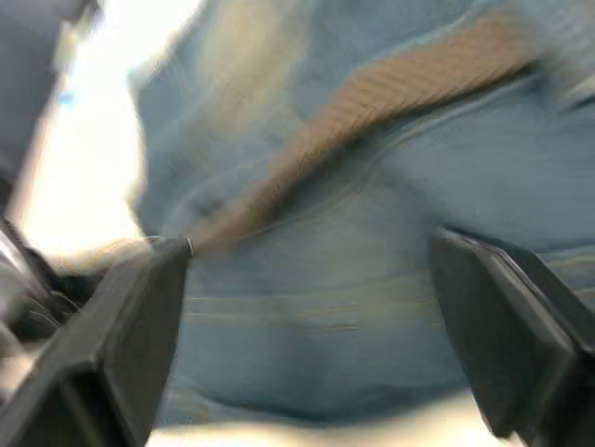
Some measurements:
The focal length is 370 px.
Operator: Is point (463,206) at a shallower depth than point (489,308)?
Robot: No
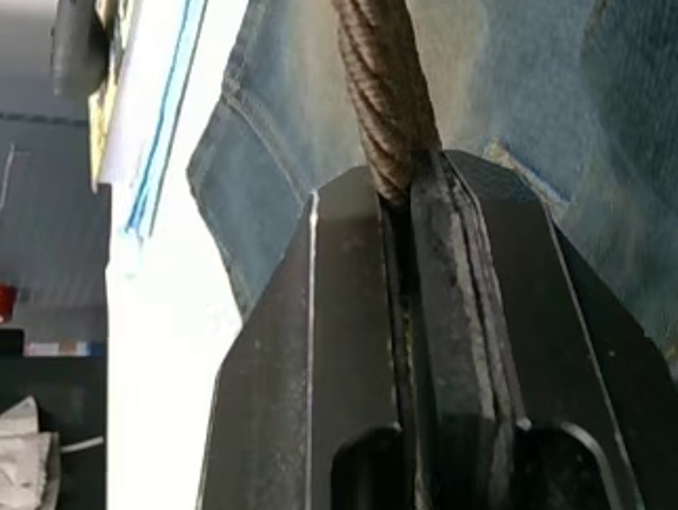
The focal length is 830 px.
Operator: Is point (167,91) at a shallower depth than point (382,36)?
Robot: No
